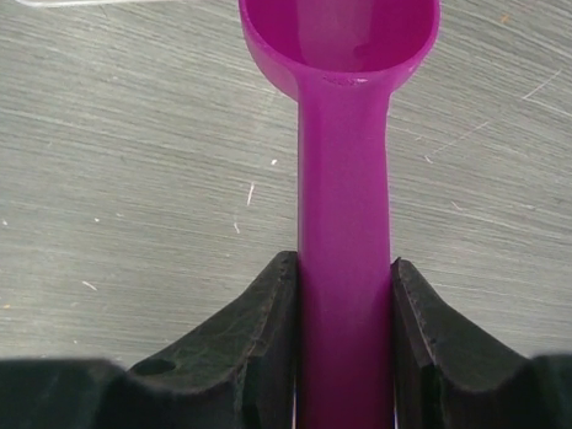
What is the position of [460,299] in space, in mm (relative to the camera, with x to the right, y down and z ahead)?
(141, 69, 417)

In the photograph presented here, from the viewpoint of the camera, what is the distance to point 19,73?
256 millimetres

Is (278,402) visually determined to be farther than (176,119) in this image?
No

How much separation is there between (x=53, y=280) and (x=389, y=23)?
269 millimetres

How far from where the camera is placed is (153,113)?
0.277 metres

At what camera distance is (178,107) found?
0.911 ft

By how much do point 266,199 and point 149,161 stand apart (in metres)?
0.070

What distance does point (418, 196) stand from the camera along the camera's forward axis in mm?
342

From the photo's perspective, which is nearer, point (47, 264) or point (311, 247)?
point (311, 247)

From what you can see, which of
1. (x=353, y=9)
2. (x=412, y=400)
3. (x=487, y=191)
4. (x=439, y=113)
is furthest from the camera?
(x=487, y=191)

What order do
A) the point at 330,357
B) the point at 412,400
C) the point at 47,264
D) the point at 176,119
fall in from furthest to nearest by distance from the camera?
the point at 47,264 → the point at 176,119 → the point at 330,357 → the point at 412,400

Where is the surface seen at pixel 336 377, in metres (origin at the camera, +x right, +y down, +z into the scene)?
(0.011, 0.036, 0.118)

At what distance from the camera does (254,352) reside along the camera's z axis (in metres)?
0.079

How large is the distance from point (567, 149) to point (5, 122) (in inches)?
12.98

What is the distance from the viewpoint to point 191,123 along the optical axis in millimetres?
285

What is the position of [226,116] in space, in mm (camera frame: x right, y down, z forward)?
(-30, -52, 285)

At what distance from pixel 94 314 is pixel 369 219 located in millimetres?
277

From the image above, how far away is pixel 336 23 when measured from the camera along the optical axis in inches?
5.61

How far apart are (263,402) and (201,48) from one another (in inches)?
8.45

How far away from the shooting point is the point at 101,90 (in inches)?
10.49

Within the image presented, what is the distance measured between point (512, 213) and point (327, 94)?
0.280 metres

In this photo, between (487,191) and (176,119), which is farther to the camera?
(487,191)

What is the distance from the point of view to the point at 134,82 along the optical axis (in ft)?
0.873
